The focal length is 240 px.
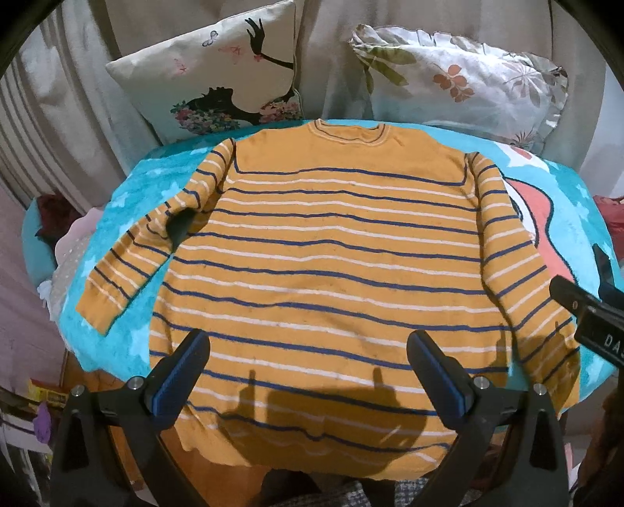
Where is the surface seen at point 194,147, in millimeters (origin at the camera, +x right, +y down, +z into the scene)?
(-247, -244, 432)

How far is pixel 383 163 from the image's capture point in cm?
31.5

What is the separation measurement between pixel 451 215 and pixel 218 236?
0.965 feet

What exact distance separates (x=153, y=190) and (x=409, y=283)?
0.448 m

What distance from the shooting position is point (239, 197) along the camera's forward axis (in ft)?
1.023

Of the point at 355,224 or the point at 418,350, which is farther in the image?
the point at 355,224

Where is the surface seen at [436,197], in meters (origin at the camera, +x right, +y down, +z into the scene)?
(0.168, -0.083, 0.275)

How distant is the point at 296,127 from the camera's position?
15.34 inches

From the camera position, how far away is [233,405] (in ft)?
0.590

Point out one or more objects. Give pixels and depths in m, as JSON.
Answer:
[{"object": "sweater", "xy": [332, 273], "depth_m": 0.234}]

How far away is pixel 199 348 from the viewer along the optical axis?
9.6 centimetres

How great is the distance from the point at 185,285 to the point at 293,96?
0.390 m

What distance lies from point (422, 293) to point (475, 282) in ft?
0.221

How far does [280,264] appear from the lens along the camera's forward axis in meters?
0.252

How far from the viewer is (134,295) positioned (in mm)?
259

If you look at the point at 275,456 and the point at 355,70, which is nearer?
the point at 275,456

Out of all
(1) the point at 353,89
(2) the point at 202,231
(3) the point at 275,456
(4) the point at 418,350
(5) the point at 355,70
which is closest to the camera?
(4) the point at 418,350

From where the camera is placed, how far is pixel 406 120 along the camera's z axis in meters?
0.386
